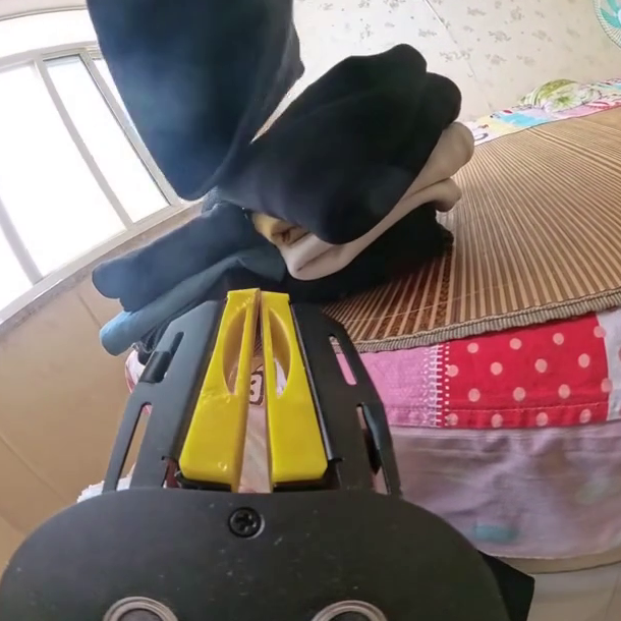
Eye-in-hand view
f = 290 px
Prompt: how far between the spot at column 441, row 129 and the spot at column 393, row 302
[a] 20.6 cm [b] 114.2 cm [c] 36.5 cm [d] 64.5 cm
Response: [a] 20.6 cm

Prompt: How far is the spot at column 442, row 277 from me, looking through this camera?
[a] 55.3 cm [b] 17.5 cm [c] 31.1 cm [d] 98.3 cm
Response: [c] 31.1 cm

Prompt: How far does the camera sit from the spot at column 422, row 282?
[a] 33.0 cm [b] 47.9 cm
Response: [a] 33.0 cm

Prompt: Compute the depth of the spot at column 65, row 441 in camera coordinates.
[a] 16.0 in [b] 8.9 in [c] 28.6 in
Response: [c] 28.6 in

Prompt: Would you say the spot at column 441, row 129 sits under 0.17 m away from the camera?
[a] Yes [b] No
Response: [b] No

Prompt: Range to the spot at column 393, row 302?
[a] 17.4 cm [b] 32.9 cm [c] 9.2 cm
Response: [b] 32.9 cm

